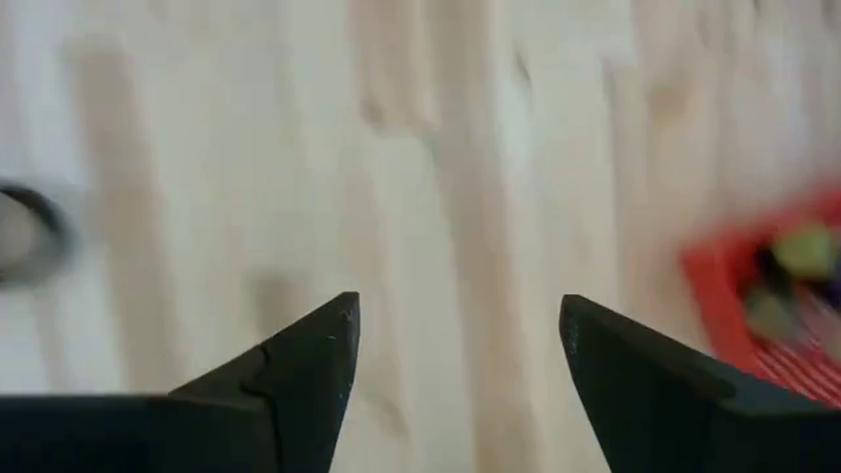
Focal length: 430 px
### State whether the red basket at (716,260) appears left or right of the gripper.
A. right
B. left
A

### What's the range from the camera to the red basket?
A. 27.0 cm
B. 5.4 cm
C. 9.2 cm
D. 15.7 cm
A

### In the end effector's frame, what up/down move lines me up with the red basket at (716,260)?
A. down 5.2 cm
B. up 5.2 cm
A

